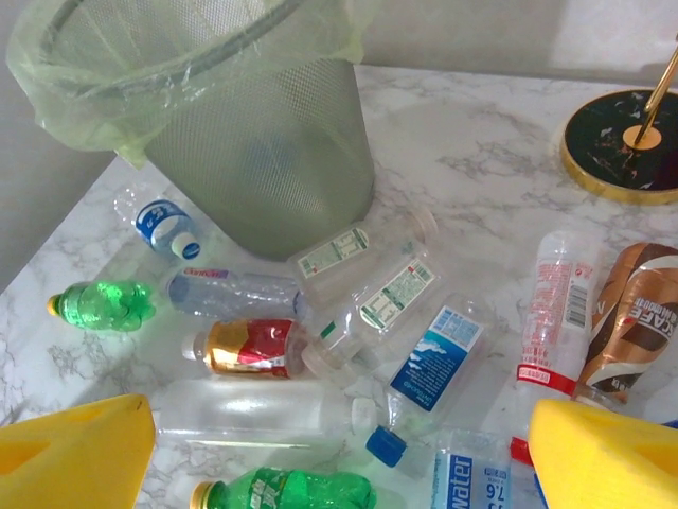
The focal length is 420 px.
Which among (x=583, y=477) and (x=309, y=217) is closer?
(x=583, y=477)

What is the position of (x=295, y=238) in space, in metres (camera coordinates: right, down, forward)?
(-0.049, -0.022, 0.470)

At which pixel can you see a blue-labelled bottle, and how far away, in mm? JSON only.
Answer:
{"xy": [435, 362], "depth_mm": 357}

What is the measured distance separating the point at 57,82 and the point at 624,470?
36.7 centimetres

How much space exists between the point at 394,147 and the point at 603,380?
0.37m

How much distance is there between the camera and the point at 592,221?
0.44 meters

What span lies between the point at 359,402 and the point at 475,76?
0.48 m

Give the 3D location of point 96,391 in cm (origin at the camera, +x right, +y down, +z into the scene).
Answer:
(-29.0, 16.0, 49.6)

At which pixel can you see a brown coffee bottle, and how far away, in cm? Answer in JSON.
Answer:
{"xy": [626, 329], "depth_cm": 33.4}

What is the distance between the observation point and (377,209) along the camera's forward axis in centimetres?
52.4

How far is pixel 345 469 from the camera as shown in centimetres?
38.4

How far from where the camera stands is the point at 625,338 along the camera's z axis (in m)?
0.33

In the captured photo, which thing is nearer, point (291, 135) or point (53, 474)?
point (53, 474)

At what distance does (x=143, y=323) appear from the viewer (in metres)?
0.53

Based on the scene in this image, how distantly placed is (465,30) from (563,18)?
123 millimetres

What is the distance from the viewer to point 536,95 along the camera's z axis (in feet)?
1.80

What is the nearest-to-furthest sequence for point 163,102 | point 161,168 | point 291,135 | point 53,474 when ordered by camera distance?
point 53,474 → point 163,102 → point 291,135 → point 161,168

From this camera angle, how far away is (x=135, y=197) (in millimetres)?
574

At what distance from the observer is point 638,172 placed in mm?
435

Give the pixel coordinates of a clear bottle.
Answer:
(253, 415)
